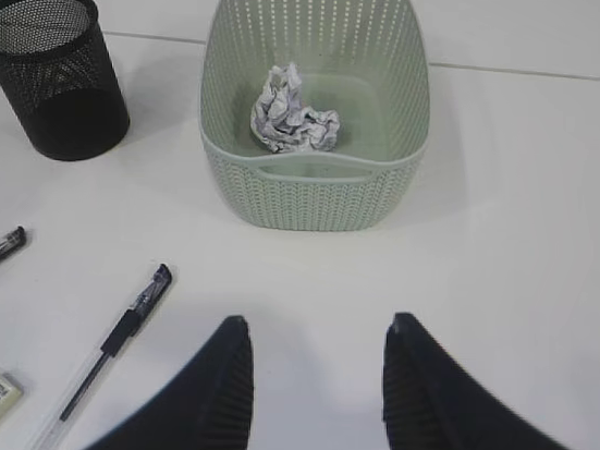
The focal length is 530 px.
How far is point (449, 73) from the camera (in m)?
0.515
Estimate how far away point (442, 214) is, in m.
0.414
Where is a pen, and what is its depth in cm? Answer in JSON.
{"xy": [92, 375], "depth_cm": 32.7}
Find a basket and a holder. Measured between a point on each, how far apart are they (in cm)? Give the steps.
Basket: at (316, 185), depth ~ 33.3 cm
Holder: at (52, 69), depth ~ 36.5 cm
Offset across the image ~ 19.6 cm
Depth offset = 36.5 - 33.3 = 3.2 cm
Straight-line distance = sqrt(offset across the image**2 + depth offset**2) = sqrt(19.6**2 + 3.2**2) = 19.9 cm
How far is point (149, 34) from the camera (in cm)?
53.5
